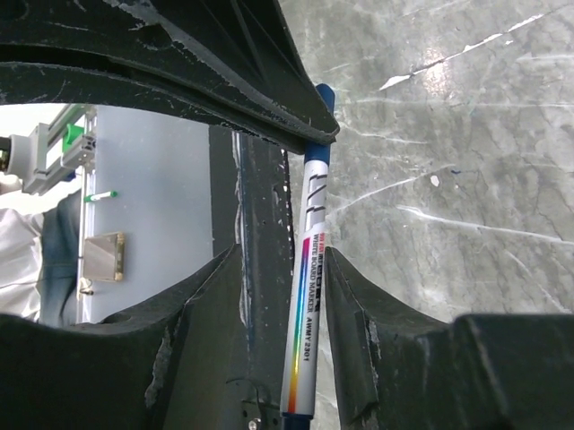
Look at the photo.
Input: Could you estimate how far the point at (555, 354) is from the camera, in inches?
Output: 1.2 in
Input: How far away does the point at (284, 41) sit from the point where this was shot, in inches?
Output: 5.6 in
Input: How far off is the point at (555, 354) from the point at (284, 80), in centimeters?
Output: 12.7 cm
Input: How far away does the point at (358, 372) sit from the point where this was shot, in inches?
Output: 2.9 in
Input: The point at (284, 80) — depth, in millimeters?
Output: 137 mm
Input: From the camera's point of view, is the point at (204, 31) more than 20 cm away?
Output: no
